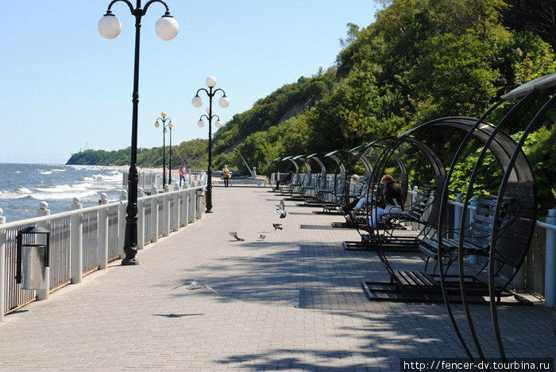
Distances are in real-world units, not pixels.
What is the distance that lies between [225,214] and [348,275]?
47.7 feet

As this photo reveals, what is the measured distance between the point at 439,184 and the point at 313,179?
81.5ft

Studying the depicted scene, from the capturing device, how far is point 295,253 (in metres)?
12.6

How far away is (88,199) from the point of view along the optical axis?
5259 centimetres

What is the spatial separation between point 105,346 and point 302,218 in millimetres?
16912

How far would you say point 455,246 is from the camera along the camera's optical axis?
27.3 feet

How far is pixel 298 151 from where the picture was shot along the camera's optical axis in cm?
7344

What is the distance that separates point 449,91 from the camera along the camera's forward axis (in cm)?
3334

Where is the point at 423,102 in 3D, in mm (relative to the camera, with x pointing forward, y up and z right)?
(42625, 5532, 9622)

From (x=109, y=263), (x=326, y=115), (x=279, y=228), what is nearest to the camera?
(x=109, y=263)

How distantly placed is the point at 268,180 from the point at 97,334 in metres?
57.0

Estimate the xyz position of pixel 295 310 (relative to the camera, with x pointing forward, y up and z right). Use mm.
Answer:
(7406, -1426, 205)

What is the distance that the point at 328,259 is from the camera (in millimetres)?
11789

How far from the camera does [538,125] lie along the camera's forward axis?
2183cm

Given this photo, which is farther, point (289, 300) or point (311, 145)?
point (311, 145)

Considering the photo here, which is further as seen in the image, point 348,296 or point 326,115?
point 326,115

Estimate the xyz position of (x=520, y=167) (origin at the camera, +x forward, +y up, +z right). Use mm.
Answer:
(8117, 235, 3051)

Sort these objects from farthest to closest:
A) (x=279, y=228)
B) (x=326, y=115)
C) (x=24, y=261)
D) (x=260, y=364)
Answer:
(x=326, y=115) → (x=279, y=228) → (x=24, y=261) → (x=260, y=364)

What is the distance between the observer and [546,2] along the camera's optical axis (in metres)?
34.0

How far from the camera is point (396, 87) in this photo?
7231cm

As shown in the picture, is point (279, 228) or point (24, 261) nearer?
point (24, 261)

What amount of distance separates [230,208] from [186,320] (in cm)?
2089

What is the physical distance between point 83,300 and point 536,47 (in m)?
30.2
